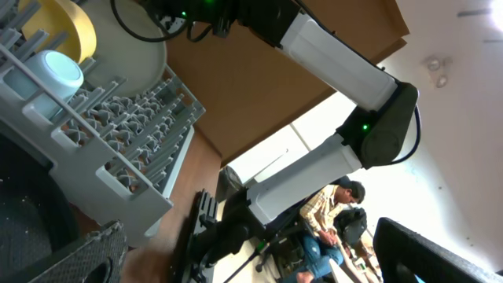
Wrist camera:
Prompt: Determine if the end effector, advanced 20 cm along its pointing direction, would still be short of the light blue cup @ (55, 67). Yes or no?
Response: Yes.

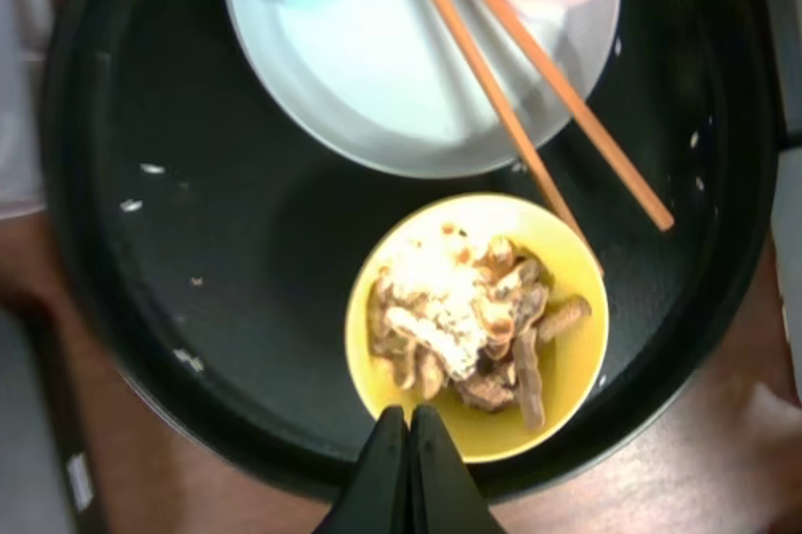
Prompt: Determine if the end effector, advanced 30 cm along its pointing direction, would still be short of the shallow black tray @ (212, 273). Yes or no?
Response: No.

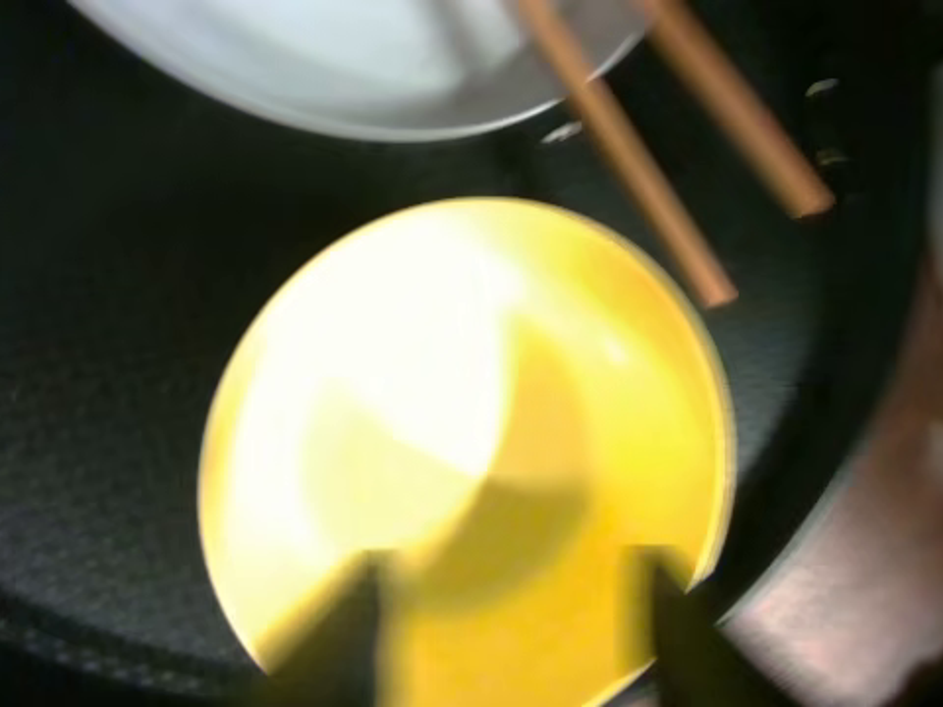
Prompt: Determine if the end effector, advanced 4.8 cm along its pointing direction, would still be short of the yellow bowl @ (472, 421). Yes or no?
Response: Yes.

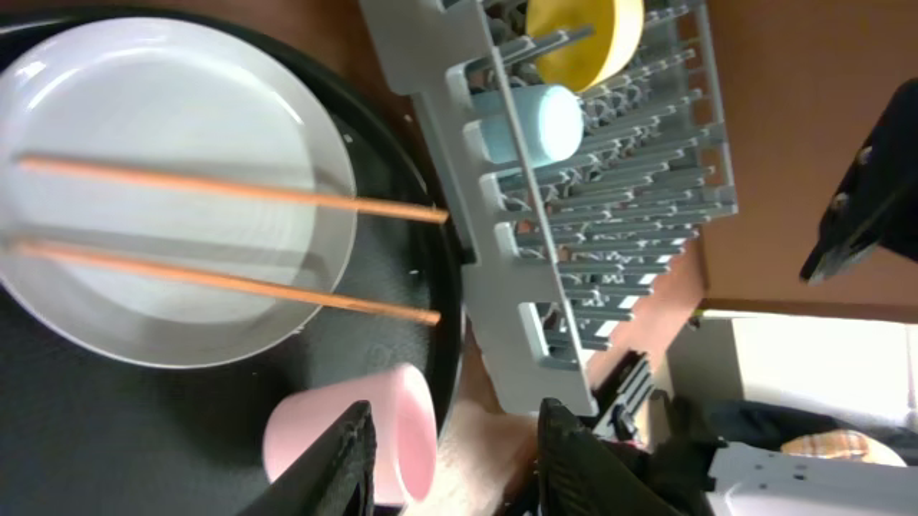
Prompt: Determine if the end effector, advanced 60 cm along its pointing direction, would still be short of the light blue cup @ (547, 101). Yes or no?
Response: No.

